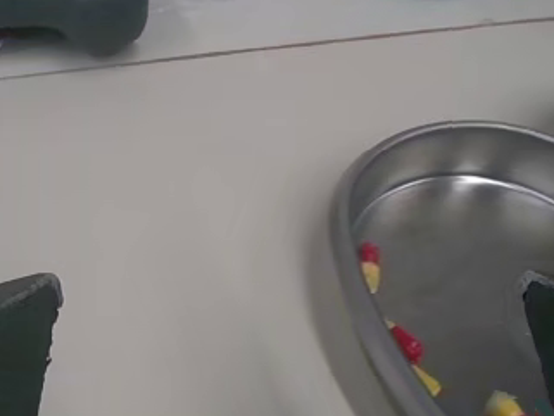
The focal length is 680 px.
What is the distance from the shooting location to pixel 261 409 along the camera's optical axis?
173 mm

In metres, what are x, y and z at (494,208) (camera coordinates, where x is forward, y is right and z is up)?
(0.249, 0.078, 0.000)

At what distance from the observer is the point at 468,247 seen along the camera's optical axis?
234mm

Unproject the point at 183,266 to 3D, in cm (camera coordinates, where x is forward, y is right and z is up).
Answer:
(20.9, -2.9, -1.8)

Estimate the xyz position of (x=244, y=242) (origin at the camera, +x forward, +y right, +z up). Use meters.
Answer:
(0.220, -0.011, -0.011)

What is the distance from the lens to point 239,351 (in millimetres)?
186

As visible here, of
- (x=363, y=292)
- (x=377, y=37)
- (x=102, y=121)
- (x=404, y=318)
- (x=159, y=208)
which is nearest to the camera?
(x=363, y=292)

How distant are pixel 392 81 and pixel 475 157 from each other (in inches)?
2.88

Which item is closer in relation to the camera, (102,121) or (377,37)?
(102,121)

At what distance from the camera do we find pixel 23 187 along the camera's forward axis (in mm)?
234

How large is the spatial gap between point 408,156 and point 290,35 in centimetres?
12.2

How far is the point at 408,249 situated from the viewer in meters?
0.230

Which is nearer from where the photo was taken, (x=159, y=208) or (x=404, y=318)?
(x=404, y=318)

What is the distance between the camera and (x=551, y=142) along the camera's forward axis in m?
0.249

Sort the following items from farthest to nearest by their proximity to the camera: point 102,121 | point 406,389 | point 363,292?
point 102,121 > point 363,292 > point 406,389

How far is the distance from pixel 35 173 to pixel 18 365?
172mm

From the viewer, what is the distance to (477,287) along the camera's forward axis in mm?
221

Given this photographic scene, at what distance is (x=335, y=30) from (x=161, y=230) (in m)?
0.173

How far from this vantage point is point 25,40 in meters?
0.312

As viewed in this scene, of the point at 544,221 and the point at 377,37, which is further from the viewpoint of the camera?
the point at 377,37

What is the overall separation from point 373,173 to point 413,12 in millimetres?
168

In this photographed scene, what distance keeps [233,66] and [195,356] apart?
0.166 m

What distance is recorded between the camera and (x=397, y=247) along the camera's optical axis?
0.230 metres
